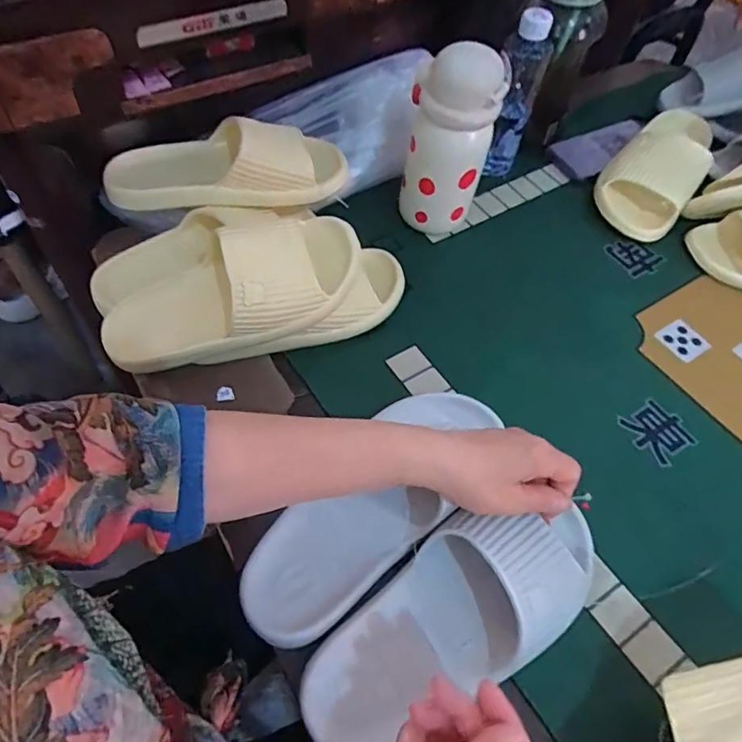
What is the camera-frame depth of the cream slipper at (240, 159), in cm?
53.7
